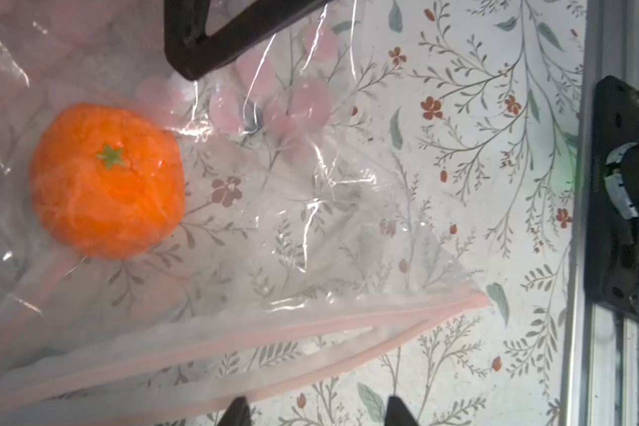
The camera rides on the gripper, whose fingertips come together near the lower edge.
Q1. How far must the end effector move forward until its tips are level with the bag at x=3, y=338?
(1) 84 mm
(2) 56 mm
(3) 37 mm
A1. 2

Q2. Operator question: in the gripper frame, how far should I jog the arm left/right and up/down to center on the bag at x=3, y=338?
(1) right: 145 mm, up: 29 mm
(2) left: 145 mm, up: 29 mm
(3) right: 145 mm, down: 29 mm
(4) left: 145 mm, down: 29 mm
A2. 4

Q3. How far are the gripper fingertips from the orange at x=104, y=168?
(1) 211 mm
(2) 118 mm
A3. 2

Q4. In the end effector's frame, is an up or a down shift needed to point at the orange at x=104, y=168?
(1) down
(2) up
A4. 2

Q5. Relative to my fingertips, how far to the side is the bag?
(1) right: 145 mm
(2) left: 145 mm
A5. 2

